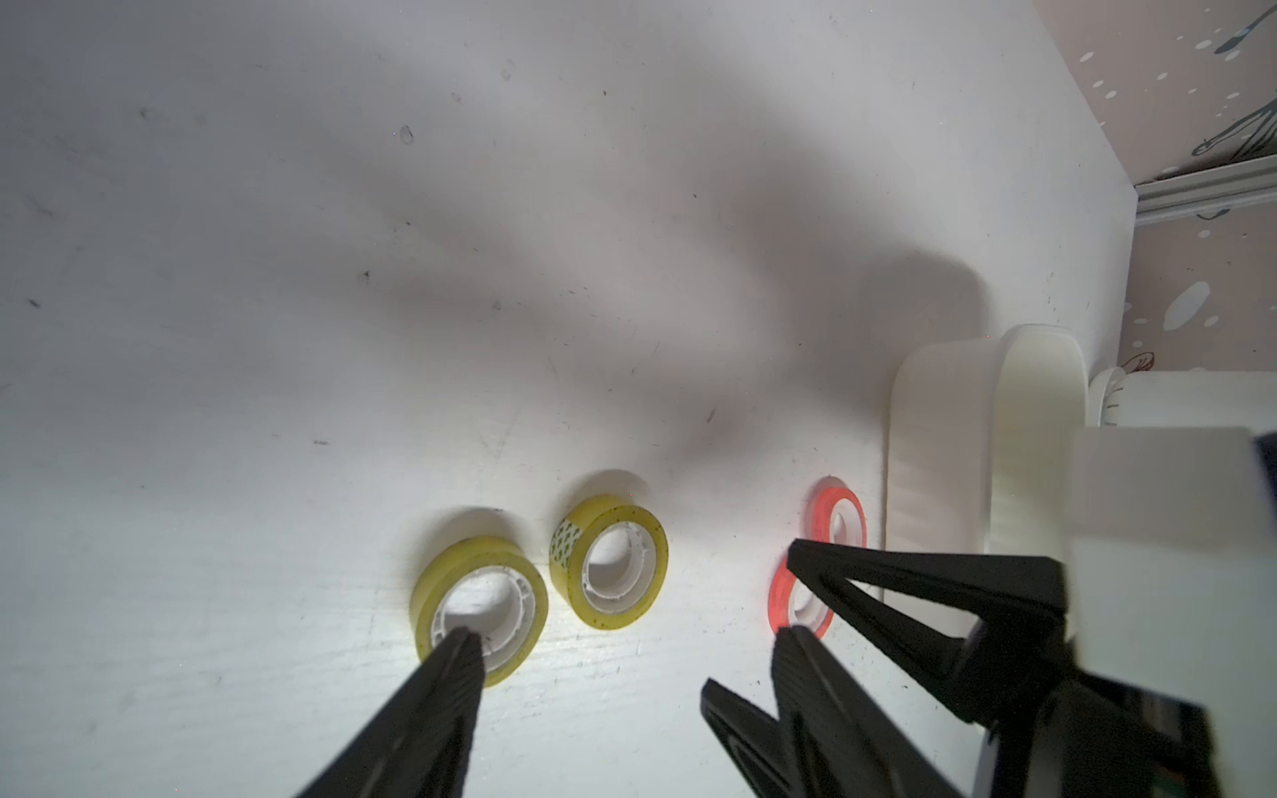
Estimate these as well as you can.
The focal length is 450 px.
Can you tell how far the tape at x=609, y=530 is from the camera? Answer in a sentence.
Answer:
It's about 18.4 centimeters away.
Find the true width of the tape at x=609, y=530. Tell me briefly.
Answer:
Best guess: 5.1 centimeters.
